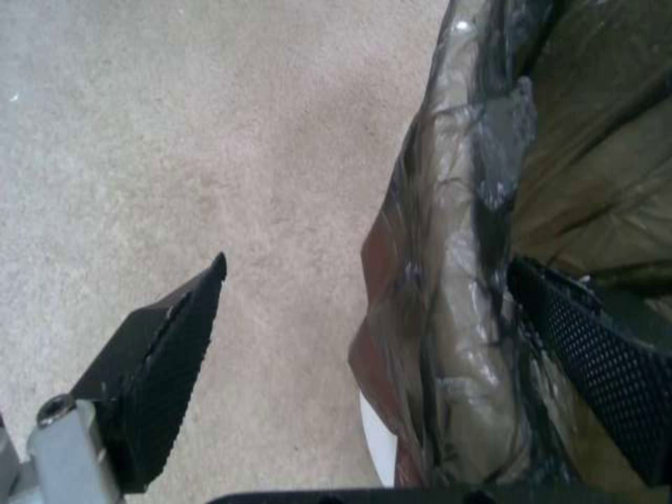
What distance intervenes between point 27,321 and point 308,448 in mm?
226

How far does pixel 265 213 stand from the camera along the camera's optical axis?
0.303 meters

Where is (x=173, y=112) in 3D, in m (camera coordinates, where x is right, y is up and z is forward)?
(-0.149, 0.101, 0.316)

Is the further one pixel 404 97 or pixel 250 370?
pixel 404 97

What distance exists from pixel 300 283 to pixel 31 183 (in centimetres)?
23.3

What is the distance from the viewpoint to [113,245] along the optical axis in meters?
0.281

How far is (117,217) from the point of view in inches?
11.31

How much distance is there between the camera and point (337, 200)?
1.029 feet

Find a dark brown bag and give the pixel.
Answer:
(462, 293)

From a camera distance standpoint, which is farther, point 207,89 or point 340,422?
point 207,89

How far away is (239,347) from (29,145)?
22.6cm

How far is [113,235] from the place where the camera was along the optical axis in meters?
0.283

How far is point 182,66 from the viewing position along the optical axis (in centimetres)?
32.8

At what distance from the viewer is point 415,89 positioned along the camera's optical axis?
0.354m

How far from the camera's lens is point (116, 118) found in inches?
12.11

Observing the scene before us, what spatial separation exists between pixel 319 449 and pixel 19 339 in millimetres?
235

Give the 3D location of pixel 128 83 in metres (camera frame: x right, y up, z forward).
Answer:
(-0.192, 0.123, 0.317)
